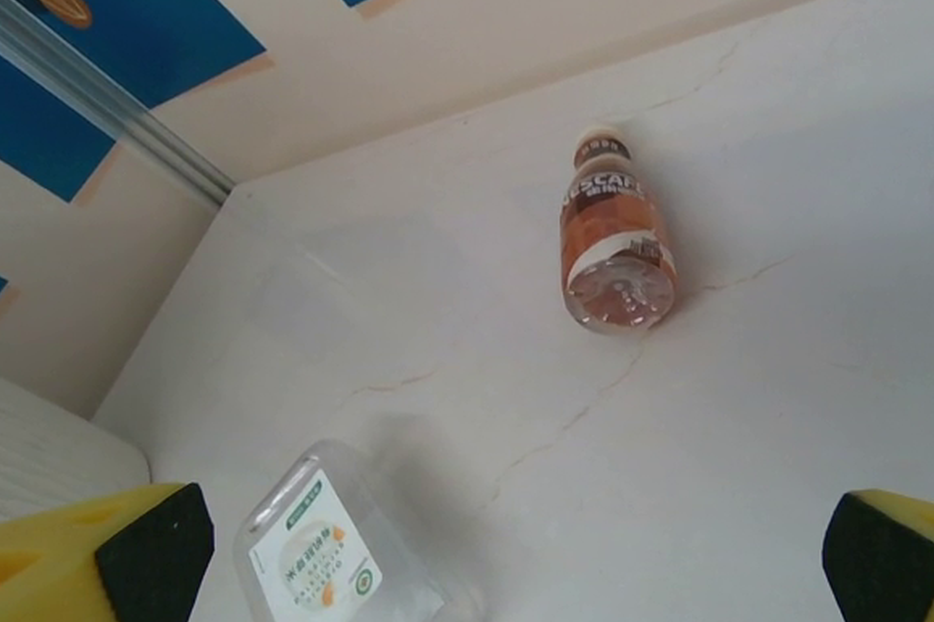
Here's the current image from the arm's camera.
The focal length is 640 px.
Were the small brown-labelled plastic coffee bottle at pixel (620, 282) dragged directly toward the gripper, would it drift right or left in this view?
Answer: left
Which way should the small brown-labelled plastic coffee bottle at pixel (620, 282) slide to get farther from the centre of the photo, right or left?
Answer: right
